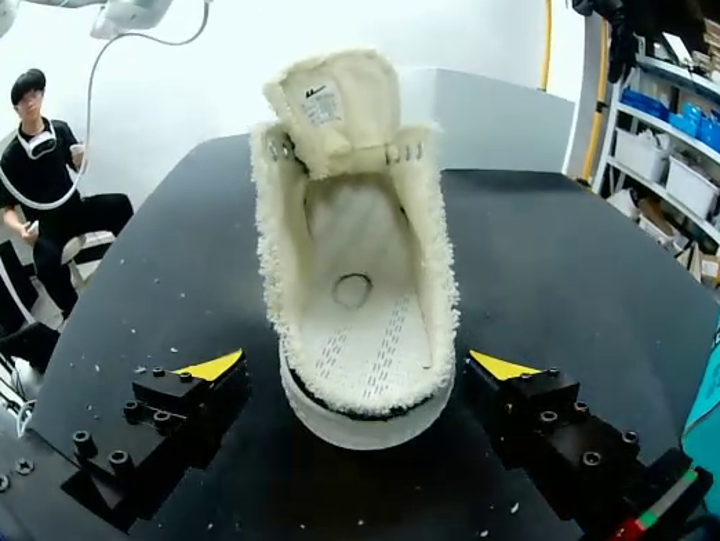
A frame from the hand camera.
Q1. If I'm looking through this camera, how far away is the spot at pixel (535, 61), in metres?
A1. 1.280 m.

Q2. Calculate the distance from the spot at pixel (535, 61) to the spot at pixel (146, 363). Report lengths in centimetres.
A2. 222.5 cm.

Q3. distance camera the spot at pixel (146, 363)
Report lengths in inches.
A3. 5.0 in.

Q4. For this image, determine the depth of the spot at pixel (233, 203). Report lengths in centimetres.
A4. 28.4 cm.

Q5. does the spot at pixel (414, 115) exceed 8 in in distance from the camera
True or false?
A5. True.

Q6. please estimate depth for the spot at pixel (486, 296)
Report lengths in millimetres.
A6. 178 mm.

